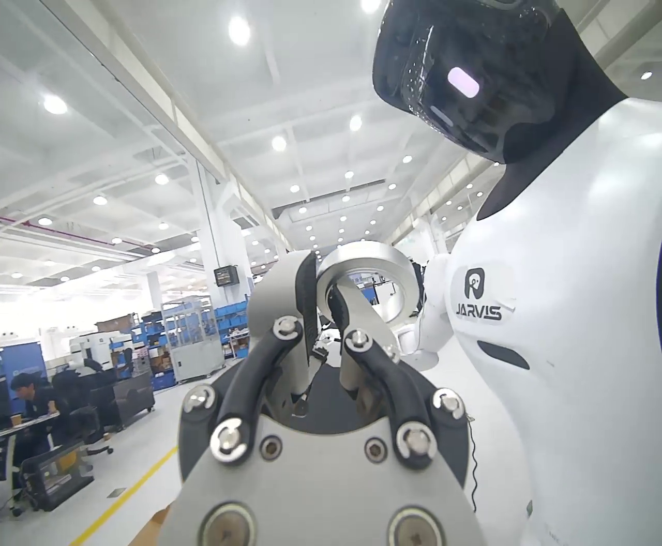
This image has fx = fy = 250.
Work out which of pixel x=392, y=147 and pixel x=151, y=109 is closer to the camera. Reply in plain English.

That would be pixel x=151, y=109.

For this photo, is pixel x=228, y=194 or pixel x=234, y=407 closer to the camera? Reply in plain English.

Looks like pixel x=234, y=407.

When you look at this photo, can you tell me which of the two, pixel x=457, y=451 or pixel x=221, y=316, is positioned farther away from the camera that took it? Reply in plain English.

Looks like pixel x=221, y=316.

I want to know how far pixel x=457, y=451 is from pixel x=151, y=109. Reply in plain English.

Approximately 17 feet.

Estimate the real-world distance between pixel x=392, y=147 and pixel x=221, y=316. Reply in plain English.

~20 feet

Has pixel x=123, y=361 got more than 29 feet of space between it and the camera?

Nope.

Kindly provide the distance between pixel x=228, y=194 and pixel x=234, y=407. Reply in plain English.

About 22 feet.

